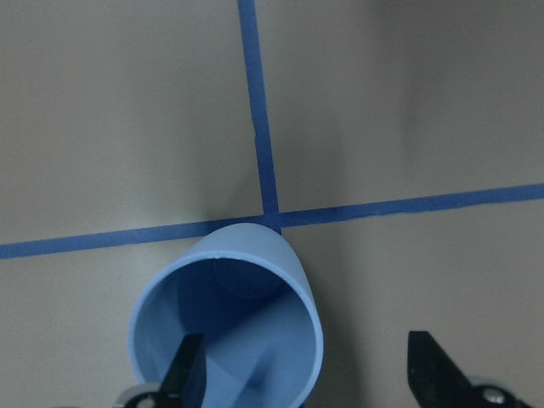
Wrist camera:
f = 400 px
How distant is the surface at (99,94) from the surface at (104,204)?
roughly 7.1 cm
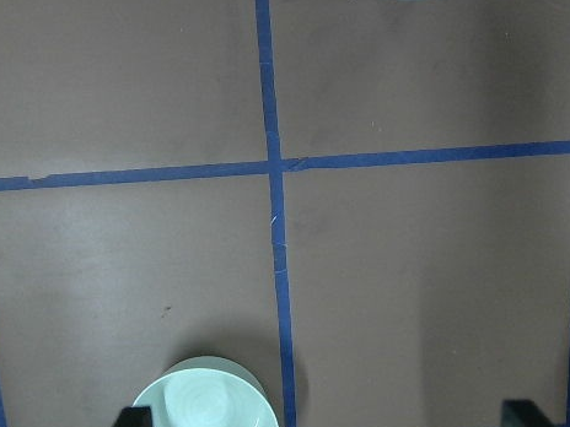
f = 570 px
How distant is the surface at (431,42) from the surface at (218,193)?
roughly 19.0 cm
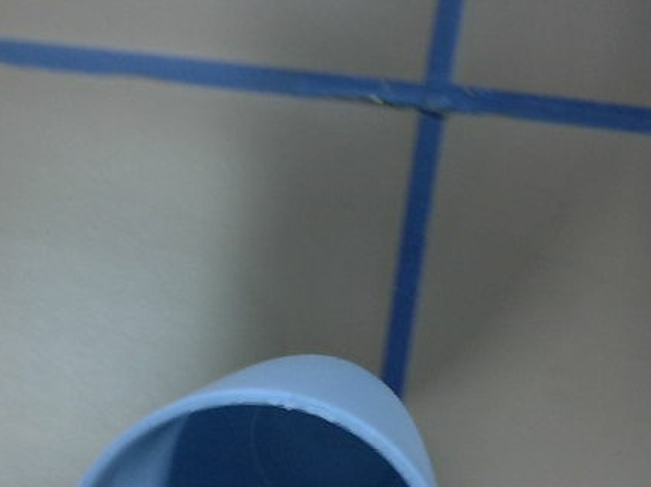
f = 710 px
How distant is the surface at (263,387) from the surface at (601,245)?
roughly 16.3 cm
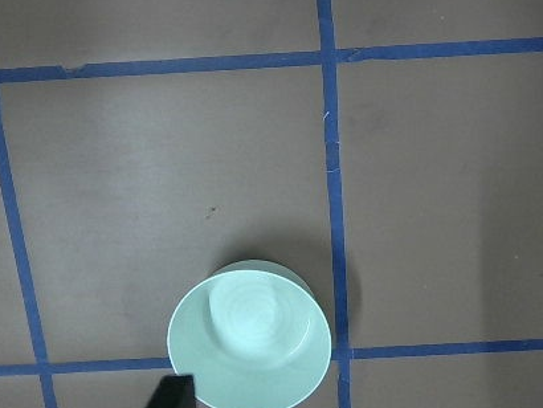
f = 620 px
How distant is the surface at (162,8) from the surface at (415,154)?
roughly 20.4 cm
